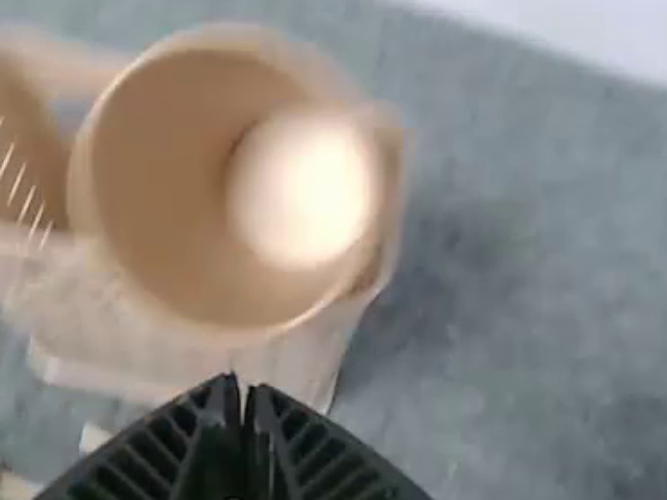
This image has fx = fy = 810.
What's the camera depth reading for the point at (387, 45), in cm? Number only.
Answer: 49
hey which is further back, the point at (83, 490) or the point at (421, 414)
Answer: point at (421, 414)
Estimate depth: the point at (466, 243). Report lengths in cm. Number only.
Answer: 43
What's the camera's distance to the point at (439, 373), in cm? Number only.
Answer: 40
